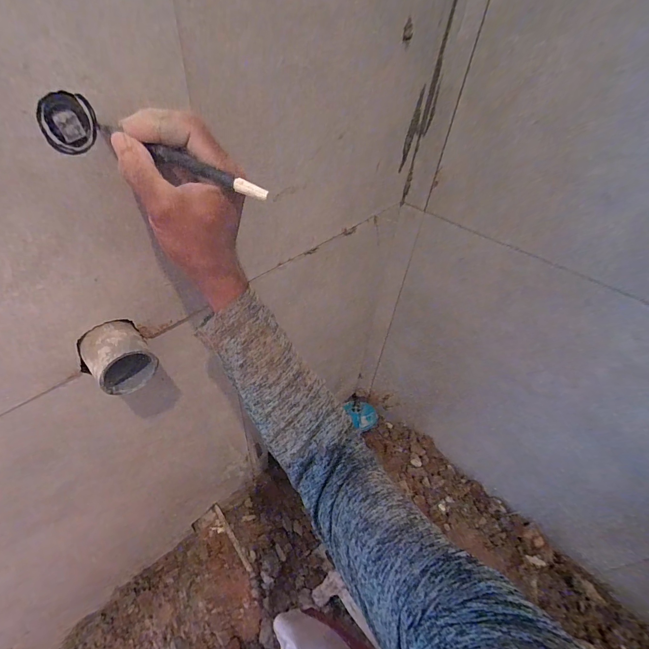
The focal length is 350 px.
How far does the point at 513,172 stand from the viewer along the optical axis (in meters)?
0.529

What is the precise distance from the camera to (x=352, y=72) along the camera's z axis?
41.0 cm

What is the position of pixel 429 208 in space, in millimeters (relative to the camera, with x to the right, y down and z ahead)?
(175, -194, 633)

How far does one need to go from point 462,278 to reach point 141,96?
563mm

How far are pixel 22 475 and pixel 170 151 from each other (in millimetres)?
372

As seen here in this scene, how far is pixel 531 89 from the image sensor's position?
0.466 m

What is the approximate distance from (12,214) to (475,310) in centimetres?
67.6

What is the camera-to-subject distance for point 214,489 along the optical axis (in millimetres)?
687

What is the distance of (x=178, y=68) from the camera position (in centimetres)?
26.9

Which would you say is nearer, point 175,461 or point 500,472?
point 175,461

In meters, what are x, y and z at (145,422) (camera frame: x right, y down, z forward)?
(-0.244, 0.134, 0.438)

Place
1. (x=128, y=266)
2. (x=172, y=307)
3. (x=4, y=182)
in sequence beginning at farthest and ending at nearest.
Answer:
(x=172, y=307)
(x=128, y=266)
(x=4, y=182)

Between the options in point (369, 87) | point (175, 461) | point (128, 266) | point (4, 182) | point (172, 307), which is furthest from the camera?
point (175, 461)

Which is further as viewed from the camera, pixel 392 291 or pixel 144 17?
pixel 392 291

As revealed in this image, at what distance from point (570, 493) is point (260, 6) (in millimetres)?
903

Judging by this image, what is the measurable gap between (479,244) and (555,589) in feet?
2.292

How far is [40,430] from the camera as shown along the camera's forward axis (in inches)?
12.80

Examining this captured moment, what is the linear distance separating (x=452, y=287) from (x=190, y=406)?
0.512 meters

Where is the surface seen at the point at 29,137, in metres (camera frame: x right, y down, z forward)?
(-0.191, -0.120, 0.217)

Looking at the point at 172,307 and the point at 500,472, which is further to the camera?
the point at 500,472

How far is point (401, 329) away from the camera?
82.5 cm

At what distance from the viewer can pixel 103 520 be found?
18.61 inches

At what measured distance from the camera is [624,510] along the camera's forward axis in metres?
0.650
